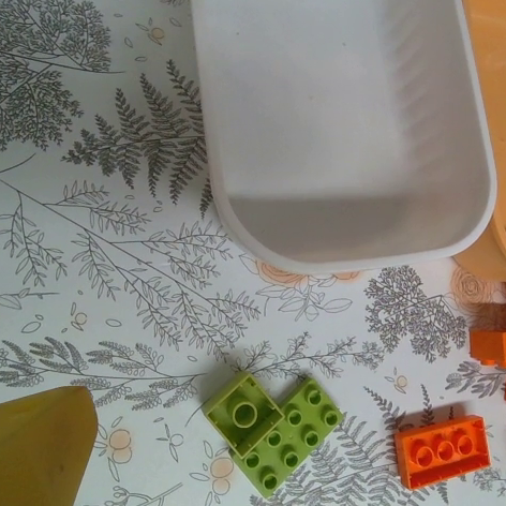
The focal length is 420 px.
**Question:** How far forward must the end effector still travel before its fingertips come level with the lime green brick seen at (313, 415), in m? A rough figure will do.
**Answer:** Around 0.11m.

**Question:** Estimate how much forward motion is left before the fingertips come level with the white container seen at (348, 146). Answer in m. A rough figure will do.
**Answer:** Around 0.22m.

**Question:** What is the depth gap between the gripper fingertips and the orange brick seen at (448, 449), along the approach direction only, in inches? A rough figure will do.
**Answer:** Around 5in.

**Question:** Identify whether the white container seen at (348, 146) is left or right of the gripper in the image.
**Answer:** Right.

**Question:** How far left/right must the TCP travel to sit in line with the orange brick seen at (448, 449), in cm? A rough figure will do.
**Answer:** 10cm to the right.

